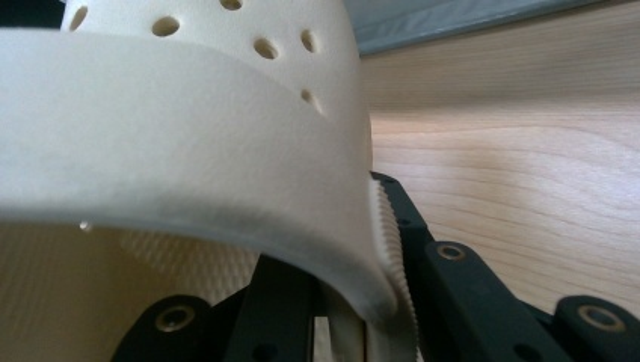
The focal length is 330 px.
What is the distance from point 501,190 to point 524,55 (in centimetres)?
8.0

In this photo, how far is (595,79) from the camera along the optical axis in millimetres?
158

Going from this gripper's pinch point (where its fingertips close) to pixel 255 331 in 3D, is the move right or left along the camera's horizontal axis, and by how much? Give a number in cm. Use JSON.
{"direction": "left", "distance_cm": 1.9}

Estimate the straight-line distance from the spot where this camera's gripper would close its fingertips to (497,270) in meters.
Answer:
0.10

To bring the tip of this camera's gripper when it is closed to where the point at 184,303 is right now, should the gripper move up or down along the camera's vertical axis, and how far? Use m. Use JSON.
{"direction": "down", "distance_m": 0.017}

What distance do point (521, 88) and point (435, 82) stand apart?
0.185 feet

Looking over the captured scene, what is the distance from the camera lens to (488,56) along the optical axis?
7.93 inches

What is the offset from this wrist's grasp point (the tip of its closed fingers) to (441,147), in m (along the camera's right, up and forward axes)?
(0.068, 0.028, 0.095)

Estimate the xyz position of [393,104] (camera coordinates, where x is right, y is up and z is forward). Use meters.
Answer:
(0.055, 0.057, 0.246)

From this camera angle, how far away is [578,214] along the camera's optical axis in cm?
14.8

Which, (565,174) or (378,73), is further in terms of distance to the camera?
(378,73)

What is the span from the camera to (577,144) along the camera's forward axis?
15.6 centimetres

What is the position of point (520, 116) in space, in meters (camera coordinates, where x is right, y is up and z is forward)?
(0.110, 0.035, 0.178)

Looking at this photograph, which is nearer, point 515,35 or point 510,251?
point 510,251

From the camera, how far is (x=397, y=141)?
23.4cm

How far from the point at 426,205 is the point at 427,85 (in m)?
0.09

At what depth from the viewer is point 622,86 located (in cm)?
15.0

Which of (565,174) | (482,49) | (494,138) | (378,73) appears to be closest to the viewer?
(565,174)

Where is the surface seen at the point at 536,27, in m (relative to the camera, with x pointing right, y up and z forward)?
(0.123, 0.087, 0.185)

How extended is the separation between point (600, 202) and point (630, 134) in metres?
0.03

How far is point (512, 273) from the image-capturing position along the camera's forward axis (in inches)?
6.33

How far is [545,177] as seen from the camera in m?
0.16

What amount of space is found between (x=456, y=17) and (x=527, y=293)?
0.18m

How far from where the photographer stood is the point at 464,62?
8.36 inches

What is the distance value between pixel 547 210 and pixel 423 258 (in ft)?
0.39

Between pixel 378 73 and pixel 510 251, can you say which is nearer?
pixel 510 251

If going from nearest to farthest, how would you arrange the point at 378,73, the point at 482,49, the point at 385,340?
the point at 385,340
the point at 482,49
the point at 378,73
